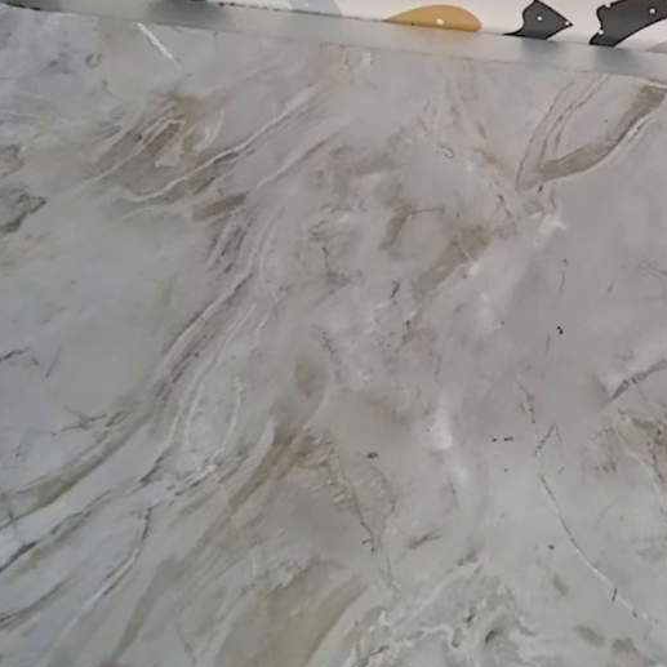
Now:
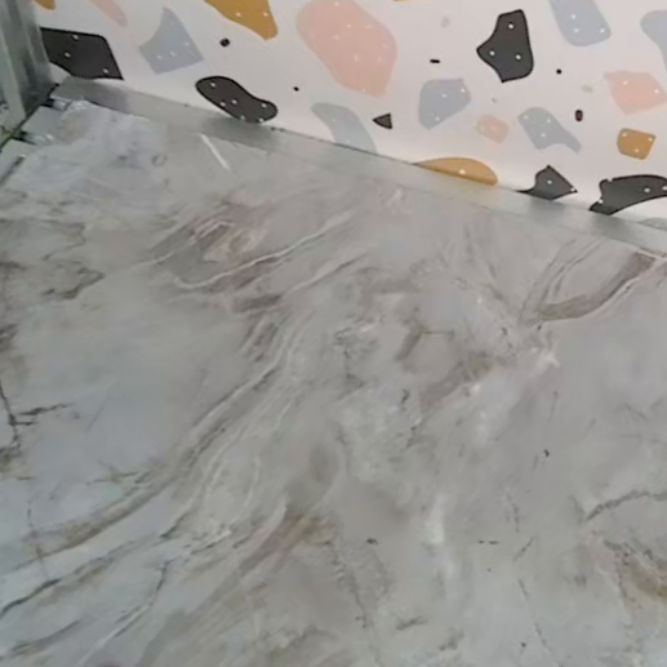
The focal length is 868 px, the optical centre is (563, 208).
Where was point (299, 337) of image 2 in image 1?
[271, 238]
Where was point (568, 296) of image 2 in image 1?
[570, 147]
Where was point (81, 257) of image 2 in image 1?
[20, 183]
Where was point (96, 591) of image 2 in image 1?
[76, 549]
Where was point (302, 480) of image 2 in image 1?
[289, 398]
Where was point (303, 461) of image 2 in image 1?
[288, 376]
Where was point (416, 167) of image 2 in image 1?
[387, 24]
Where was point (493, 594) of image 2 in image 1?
[513, 494]
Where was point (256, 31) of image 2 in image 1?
out of view
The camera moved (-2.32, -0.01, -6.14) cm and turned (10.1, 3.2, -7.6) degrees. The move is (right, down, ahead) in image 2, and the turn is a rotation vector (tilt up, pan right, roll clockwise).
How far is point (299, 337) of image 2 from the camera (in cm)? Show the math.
Same point in image 1: (271, 238)
Lens distortion: small, but non-square pixels can throw off triangulation
Depth by eye: about 42.1 cm
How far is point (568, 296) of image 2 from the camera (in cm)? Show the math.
Same point in image 1: (570, 147)
Lens distortion: small
Corrected for the turn = (570, 147) rotated by (-10.1, -3.2, 7.6) degrees = (519, 298)
Disparity in x = 519 - 568 = -49 px
Pixels from centre = 519 - 563 = -44 px
Depth = (focal length * move right - pixels from centre * move ahead) / disparity = (868 * (-2.32) - (-44) * (-6.14)) / (-49) = (-2013.76 - 270.16) / (-49) = -2283.92 / (-49) = 46.6 cm
